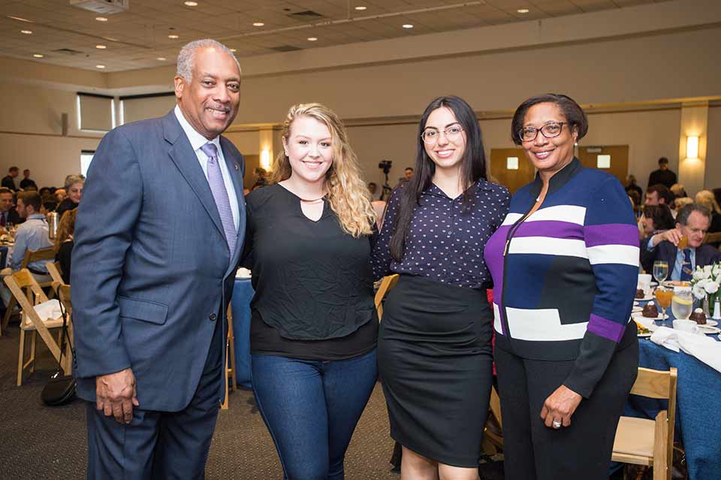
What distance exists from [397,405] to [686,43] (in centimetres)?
1097

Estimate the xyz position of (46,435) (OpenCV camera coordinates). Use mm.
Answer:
(-2079, 1295, 4090)

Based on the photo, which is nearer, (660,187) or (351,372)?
(351,372)

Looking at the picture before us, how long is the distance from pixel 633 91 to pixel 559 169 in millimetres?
10563

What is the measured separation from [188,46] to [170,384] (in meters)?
1.08

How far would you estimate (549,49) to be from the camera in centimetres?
1200

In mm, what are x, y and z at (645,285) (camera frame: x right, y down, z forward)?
(1931, 310, 4180)

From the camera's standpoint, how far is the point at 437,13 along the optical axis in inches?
439

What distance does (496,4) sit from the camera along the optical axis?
10.5m

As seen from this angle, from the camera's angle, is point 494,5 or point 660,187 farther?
point 494,5

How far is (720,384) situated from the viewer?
2742mm

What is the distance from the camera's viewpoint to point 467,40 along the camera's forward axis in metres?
12.4

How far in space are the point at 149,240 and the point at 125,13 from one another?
11.0m

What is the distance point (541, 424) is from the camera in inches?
79.1

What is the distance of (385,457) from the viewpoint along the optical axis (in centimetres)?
370

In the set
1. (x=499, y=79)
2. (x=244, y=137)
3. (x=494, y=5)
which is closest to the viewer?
(x=494, y=5)

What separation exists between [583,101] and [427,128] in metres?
10.5

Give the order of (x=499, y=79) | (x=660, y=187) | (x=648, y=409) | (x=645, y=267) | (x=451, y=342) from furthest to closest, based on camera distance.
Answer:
(x=499, y=79)
(x=660, y=187)
(x=645, y=267)
(x=648, y=409)
(x=451, y=342)

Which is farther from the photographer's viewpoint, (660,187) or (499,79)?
(499,79)

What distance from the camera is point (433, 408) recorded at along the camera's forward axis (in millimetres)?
2260

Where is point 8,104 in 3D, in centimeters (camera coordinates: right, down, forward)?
(-981, -379, 1720)

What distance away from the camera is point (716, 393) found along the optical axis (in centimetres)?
275

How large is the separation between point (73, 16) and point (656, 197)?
34.3 ft
